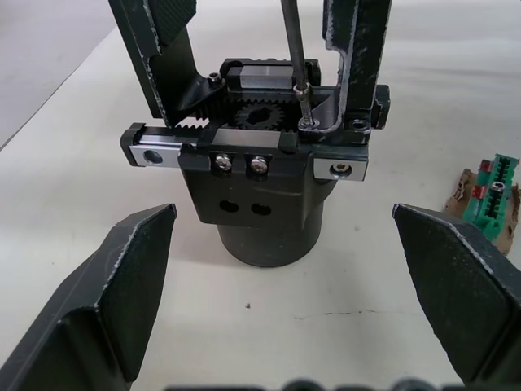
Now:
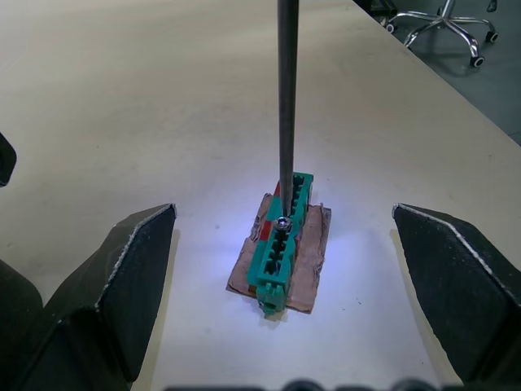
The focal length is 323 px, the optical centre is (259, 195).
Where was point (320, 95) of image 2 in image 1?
[506, 96]
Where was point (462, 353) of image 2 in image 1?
on the gripper
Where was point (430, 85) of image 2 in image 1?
out of view
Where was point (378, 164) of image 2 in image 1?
out of view
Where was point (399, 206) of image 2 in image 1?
on the gripper
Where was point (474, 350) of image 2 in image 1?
on the gripper
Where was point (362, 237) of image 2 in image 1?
out of view
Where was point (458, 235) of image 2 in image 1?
on the gripper
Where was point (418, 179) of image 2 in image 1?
out of view
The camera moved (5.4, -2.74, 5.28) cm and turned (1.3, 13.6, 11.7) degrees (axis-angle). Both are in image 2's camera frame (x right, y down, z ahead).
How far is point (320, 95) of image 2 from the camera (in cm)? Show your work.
Match in image 1: (506, 96)
Lens distortion: too large to triangulate
Depth by eye ≈ 16.8 cm
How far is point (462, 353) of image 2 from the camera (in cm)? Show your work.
Match in image 1: it moves with the camera, so can't triangulate
Depth by eye ≈ 6.8 cm
